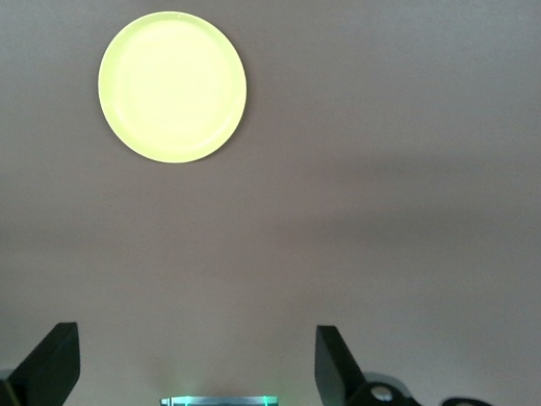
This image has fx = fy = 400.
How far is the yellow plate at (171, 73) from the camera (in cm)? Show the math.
Physical size ~ 18.5 cm
Edges: (172, 11), (172, 161)
Apparent size = 161 - 11 = 150 px
Depth = focal length * physical size / apparent size = 400 * 18.5 / 150 = 49.3 cm
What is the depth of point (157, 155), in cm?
53.5
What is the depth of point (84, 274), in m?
0.598
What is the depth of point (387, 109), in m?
0.527
